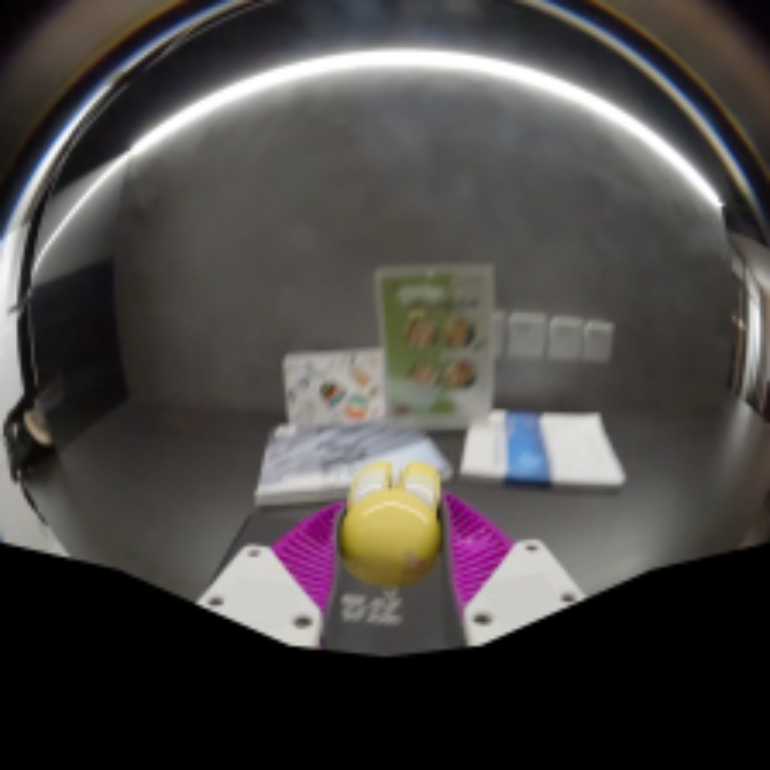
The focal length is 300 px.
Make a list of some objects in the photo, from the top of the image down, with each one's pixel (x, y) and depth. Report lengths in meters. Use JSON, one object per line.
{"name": "green and white sign", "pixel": [434, 321], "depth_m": 0.539}
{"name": "white wall socket", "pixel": [527, 331], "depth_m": 0.601}
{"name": "white wall socket", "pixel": [599, 335], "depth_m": 0.583}
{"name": "white wall socket", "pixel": [565, 338], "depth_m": 0.597}
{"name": "white patterned card", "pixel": [338, 386], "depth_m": 0.634}
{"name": "white and blue book", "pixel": [510, 448], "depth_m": 0.491}
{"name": "white and blue book", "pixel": [300, 462], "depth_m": 0.486}

